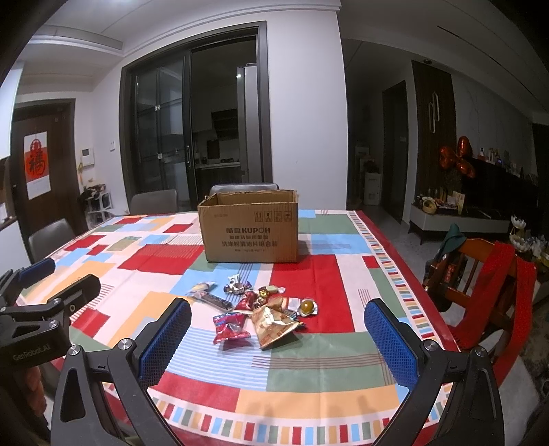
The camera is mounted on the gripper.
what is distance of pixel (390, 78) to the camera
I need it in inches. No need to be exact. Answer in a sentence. In this image, the depth of pixel (390, 78) is roughly 87 inches.
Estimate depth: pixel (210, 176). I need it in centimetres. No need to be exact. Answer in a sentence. Pixel (210, 176) has a depth from the camera of 363 centimetres.
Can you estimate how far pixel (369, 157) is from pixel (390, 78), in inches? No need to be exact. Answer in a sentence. The direct distance between pixel (390, 78) and pixel (369, 157) works out to 63 inches.
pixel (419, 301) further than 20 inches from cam No
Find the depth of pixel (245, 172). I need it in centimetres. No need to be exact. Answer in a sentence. The z-distance from the camera to pixel (245, 172) is 188 centimetres.
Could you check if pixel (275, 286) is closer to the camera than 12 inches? No
